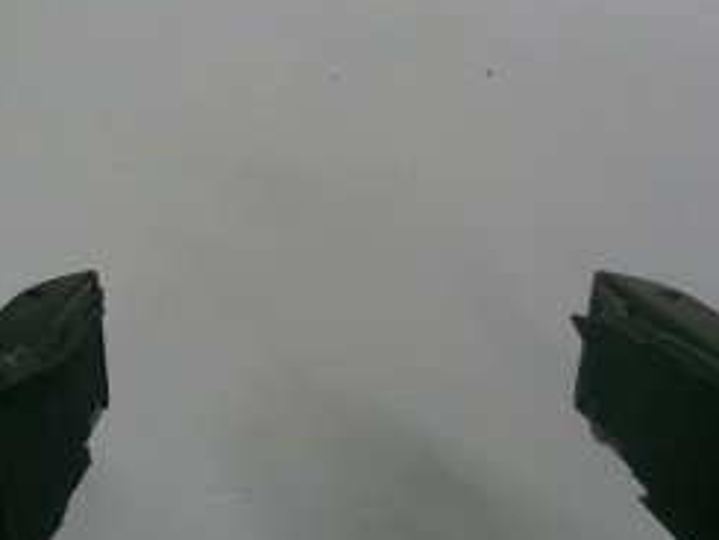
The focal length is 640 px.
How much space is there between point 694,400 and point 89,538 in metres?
0.104

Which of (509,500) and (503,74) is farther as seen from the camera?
(503,74)

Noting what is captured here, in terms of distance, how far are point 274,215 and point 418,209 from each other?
0.038 meters

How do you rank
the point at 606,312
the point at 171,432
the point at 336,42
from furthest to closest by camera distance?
the point at 336,42 > the point at 171,432 > the point at 606,312

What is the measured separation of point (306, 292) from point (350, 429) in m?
0.035

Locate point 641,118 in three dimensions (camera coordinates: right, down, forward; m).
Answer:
(0.084, -0.046, 0.203)

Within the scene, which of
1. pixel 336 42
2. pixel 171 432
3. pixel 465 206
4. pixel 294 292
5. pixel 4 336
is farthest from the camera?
pixel 336 42

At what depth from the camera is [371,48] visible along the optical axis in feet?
0.681

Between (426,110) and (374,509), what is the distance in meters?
0.117

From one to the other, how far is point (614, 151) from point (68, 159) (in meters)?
0.155

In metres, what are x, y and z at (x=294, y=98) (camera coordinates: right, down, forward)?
(-0.020, -0.051, 0.190)

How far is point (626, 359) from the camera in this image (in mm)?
87

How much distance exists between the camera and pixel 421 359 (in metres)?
0.147

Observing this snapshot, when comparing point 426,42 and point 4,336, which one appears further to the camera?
point 426,42

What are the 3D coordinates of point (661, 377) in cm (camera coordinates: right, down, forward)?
(3.6, 1.3, 8.1)

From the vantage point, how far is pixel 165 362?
0.138 metres

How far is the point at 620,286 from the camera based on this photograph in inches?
3.59

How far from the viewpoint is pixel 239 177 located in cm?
17.1

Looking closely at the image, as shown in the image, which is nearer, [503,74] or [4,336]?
[4,336]

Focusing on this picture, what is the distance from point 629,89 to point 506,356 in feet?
0.358

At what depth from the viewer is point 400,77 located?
0.201 metres

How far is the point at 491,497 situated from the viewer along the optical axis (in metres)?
0.132

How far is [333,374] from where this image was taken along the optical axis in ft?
0.467
